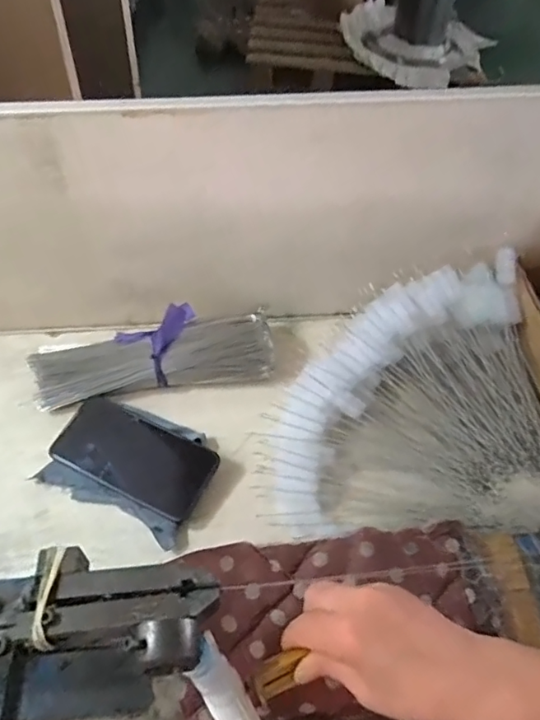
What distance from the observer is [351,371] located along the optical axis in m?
0.581

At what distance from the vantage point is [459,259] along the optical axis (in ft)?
2.074

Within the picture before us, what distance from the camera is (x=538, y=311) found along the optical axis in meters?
0.587

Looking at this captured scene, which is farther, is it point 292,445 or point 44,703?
point 292,445

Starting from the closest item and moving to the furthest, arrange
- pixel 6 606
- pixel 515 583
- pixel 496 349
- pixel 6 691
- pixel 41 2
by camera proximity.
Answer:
pixel 6 606
pixel 6 691
pixel 515 583
pixel 496 349
pixel 41 2

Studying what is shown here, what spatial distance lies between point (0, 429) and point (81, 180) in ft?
0.905

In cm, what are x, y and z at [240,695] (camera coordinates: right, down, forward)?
(-1.9, 21.7, 35.2)

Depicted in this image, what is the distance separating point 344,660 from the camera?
31.8cm

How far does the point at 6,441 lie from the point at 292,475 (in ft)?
1.002

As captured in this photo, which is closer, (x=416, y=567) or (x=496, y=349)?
(x=416, y=567)

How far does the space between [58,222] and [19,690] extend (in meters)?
0.414

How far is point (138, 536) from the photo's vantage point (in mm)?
502

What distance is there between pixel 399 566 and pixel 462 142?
44.5cm

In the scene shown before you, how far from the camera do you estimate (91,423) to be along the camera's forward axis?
562mm

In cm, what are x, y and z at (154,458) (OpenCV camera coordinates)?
(-11.7, 9.9, 54.9)

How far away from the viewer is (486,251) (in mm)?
616

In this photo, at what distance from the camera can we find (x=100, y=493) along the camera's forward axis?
0.529m

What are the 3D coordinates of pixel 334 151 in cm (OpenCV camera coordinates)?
(7.0, -22.7, 59.1)

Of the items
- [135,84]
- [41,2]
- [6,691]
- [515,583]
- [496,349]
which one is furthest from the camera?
[135,84]

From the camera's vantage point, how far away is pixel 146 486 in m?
0.537

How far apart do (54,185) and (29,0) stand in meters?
0.771

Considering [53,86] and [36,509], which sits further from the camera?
[53,86]

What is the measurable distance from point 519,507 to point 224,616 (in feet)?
1.031
